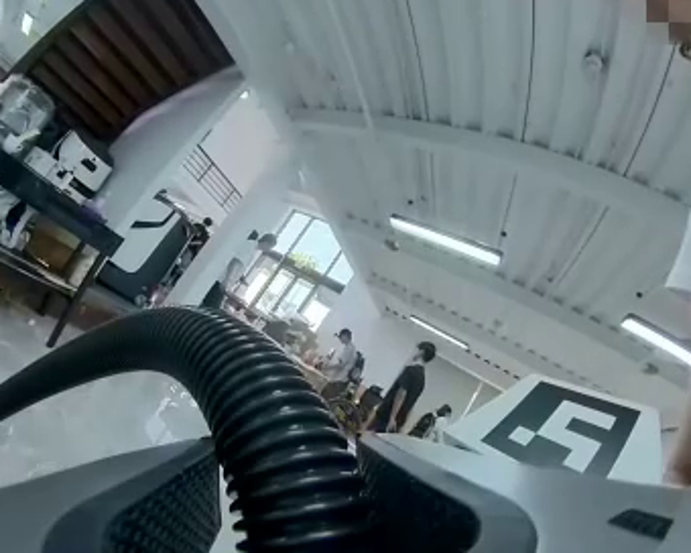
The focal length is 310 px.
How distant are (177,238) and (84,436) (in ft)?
7.250

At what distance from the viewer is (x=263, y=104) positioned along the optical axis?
2712mm

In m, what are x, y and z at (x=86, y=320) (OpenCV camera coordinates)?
(-2.029, 0.339, 1.883)

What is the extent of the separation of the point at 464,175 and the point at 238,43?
87.04 inches

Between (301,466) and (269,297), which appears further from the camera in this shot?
(269,297)

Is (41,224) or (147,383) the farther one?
(147,383)

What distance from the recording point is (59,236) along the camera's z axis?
1.601 m

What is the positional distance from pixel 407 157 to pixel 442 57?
1.092 meters

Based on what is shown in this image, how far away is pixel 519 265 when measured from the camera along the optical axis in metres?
3.211

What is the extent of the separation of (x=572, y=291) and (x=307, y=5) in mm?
3529

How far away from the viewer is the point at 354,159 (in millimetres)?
3265

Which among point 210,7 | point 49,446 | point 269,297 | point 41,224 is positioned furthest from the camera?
point 269,297

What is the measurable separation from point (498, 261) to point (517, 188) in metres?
0.697

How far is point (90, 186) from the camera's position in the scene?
223.5 centimetres

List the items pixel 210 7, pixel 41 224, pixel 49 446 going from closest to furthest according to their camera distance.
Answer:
pixel 49 446
pixel 41 224
pixel 210 7

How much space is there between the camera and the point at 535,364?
4.733m

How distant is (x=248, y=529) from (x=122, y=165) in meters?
3.533

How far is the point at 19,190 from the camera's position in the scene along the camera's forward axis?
954mm

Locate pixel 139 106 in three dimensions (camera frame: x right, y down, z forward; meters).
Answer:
(-2.275, -2.011, 2.775)

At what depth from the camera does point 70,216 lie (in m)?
1.219

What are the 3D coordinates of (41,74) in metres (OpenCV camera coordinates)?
(-3.065, -2.247, 1.931)

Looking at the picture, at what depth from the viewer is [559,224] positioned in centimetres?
241.3

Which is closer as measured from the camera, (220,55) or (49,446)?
(49,446)
